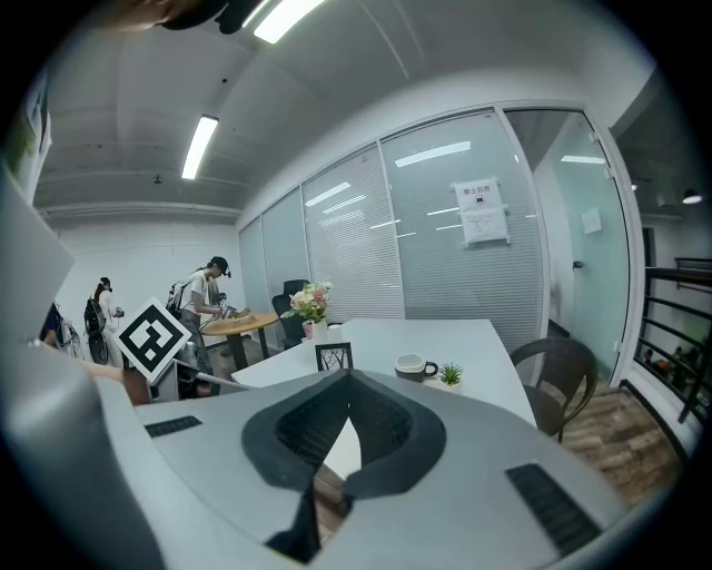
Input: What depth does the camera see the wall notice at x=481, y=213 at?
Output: around 0.96 meters
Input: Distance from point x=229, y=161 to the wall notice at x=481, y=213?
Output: around 3.90 meters
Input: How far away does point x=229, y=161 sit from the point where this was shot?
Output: around 2.26 meters
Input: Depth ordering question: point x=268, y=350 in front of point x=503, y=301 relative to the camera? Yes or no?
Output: no
